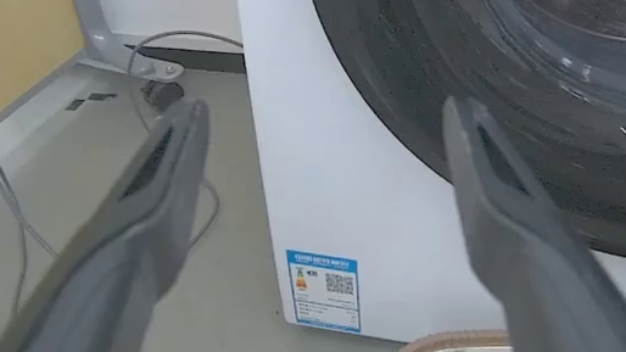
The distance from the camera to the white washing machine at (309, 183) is 0.52 meters.
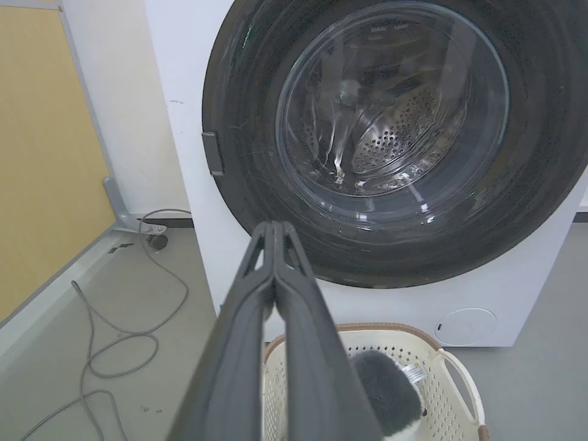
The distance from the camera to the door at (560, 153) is 0.37 meters.
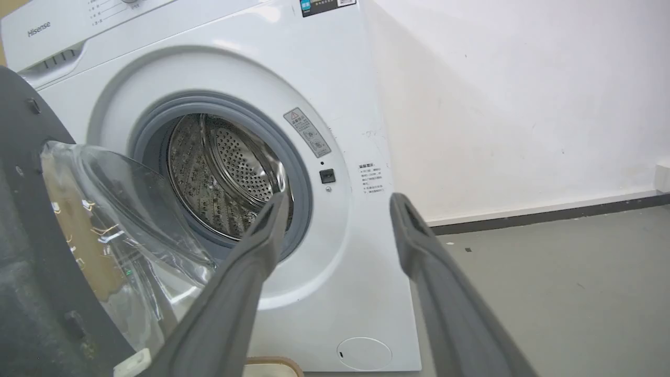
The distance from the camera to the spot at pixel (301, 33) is 0.32 meters.
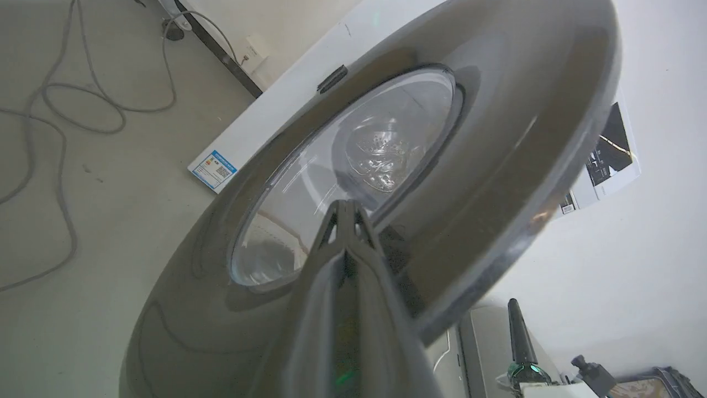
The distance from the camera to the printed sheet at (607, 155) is 0.49 meters.
